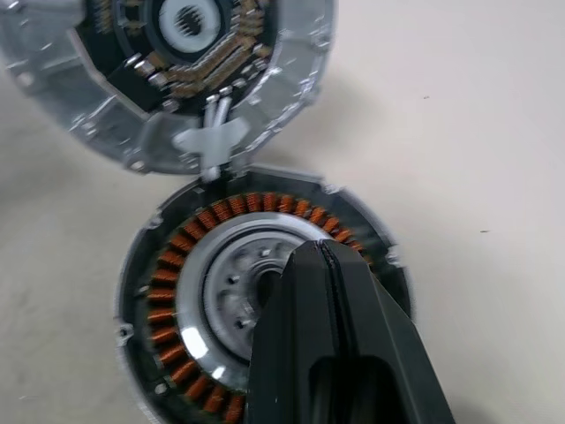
Of point [26, 400] and point [336, 140], the one farther from the camera is point [336, 140].
The Euclidean distance from point [199, 340] to point [199, 51] measures 8.4cm.
Relative to the camera, point [91, 281] is deeper than point [199, 340] by 2.2cm.
From where the picture was taken, point [264, 328] is about 6.7cm away.
Between point [199, 51] and point [43, 25], the one that lies farther from the camera is point [199, 51].
The actual distance between point [336, 140] and point [43, 25] is close to 12.1cm.
